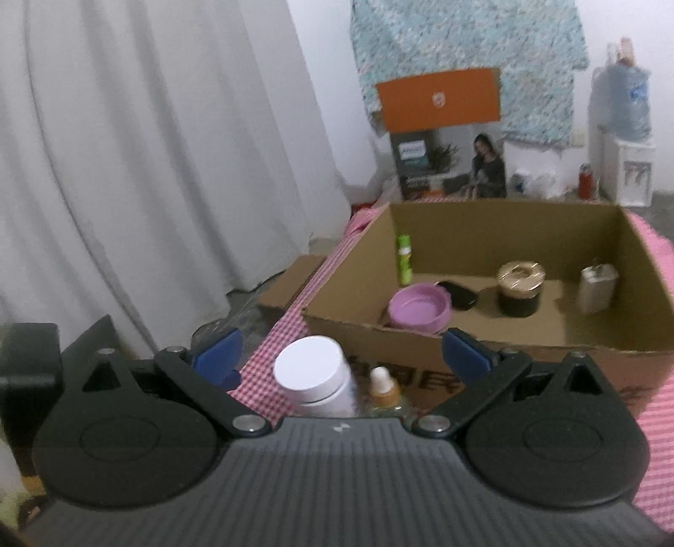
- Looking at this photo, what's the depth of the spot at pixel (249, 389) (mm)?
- 351 millimeters
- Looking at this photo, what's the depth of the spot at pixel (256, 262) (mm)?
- 1421 millimeters
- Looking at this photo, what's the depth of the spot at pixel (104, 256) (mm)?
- 832 millimeters
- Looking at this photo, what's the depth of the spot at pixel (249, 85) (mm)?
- 1290 millimeters
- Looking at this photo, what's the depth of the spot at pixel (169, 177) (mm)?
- 1050 millimeters
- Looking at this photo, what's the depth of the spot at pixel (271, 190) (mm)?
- 1426 millimeters
